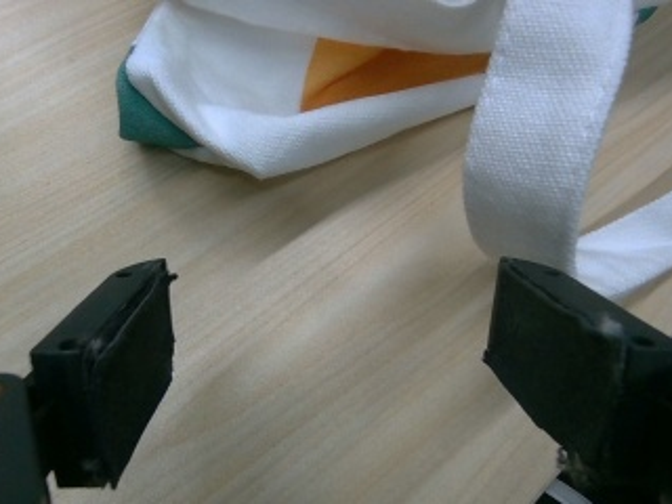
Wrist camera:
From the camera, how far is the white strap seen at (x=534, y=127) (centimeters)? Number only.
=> 10.2
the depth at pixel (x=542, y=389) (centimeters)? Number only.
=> 8.1
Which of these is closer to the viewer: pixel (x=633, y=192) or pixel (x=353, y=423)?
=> pixel (x=353, y=423)
